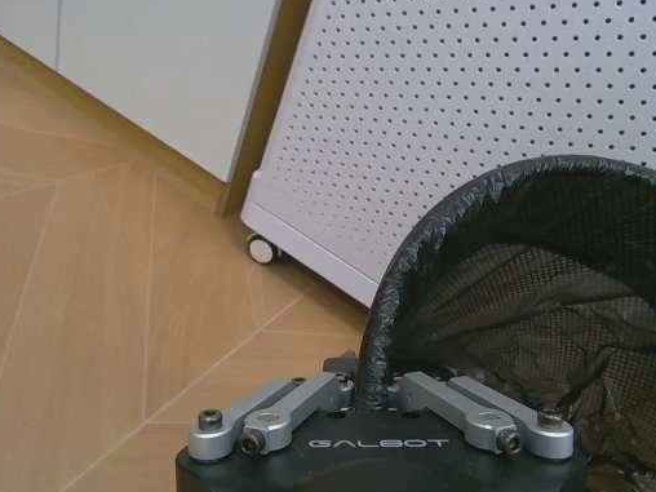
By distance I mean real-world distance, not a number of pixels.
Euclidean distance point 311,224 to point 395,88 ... 9 in
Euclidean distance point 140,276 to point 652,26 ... 25 in
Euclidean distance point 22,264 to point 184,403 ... 11 in
